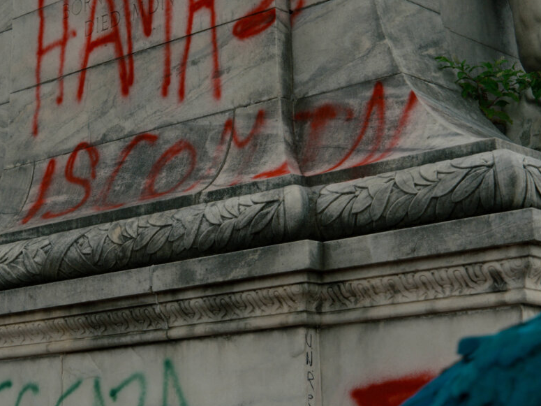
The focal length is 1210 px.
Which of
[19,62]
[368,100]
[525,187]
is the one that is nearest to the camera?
[525,187]

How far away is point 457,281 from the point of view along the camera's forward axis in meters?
5.54

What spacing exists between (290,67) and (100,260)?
5.21 ft

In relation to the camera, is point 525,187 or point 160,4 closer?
point 525,187

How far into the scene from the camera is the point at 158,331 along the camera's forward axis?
21.3 ft

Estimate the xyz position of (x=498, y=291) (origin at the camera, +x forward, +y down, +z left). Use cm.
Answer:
(544, 40, -101)

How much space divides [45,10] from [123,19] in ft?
2.63

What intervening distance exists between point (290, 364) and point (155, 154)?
77.7 inches

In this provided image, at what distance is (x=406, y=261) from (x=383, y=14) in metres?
1.77

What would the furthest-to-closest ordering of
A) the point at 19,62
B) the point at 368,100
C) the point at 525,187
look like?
the point at 19,62
the point at 368,100
the point at 525,187

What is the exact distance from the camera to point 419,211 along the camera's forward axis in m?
5.74

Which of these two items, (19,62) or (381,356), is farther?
(19,62)

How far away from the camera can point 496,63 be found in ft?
23.1

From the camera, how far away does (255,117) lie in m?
6.98

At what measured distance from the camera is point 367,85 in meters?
6.69

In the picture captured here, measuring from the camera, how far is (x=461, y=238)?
18.1 ft

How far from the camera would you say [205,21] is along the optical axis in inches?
291

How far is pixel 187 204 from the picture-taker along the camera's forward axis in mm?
6750

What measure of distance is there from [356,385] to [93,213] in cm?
224

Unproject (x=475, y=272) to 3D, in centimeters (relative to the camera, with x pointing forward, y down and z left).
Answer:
(548, 31, -91)

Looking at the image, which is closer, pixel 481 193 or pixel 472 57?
pixel 481 193

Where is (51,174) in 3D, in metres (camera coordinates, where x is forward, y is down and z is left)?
(7.95, -0.19, 1.46)

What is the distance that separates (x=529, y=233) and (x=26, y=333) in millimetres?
3171
